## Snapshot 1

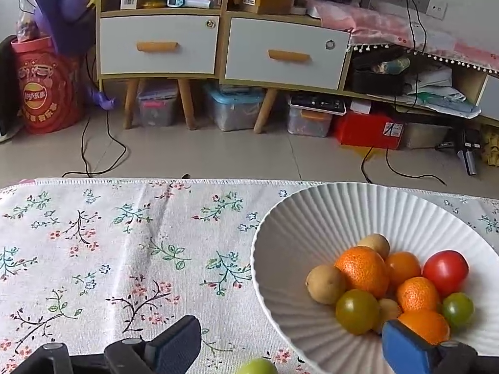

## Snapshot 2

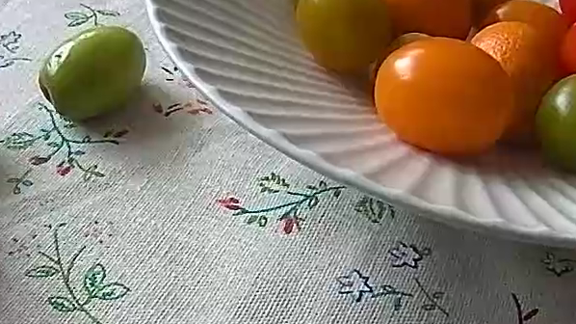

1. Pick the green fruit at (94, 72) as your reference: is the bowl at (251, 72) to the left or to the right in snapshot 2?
right
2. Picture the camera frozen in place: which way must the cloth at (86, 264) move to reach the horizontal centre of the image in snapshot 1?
right
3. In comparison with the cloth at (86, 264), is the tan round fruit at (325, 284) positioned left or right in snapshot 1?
right
